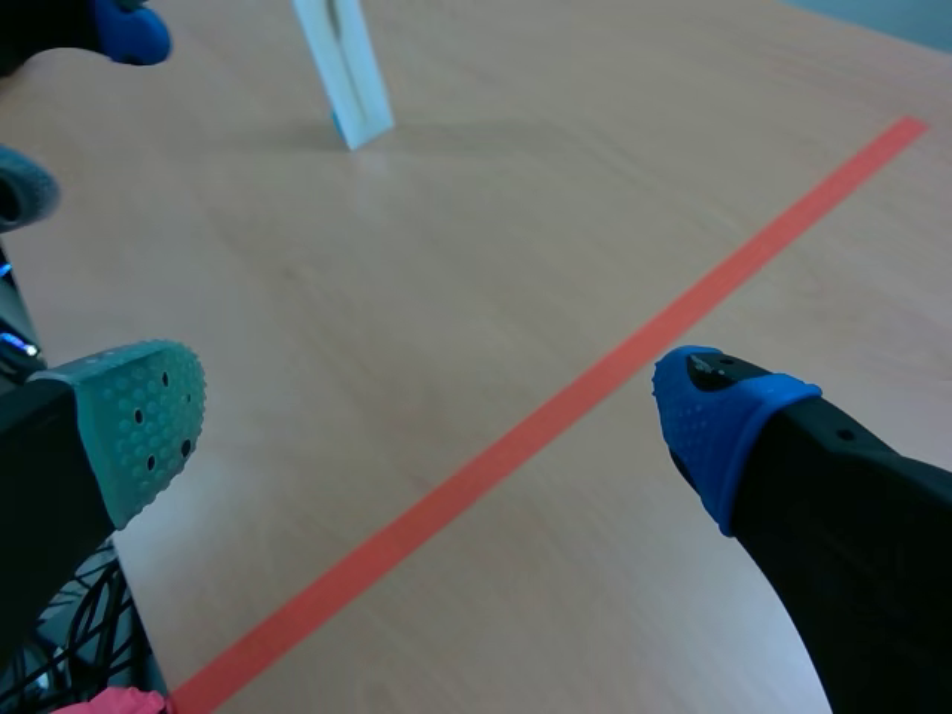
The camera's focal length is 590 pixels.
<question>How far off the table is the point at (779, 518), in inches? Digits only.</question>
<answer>8.3</answer>
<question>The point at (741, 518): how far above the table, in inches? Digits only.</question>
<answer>7.9</answer>
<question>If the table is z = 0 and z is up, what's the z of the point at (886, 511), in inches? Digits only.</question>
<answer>9.0</answer>
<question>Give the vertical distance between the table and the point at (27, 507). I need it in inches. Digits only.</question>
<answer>9.1</answer>
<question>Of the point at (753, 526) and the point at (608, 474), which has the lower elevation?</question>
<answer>point at (608, 474)</answer>
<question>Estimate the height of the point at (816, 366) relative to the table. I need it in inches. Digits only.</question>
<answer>0.0</answer>
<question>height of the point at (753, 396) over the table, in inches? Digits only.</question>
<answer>8.6</answer>
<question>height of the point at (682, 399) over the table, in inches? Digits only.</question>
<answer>8.1</answer>
